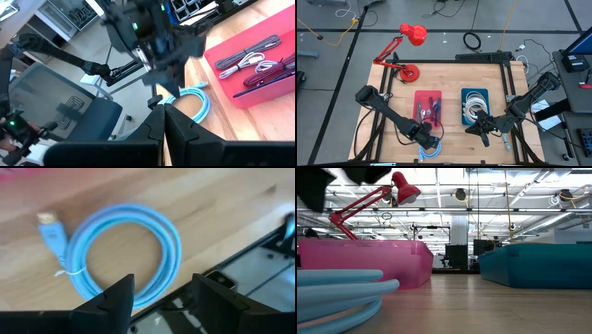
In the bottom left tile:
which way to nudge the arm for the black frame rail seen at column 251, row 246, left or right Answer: right
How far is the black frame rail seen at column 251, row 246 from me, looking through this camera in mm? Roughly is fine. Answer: 281 millimeters
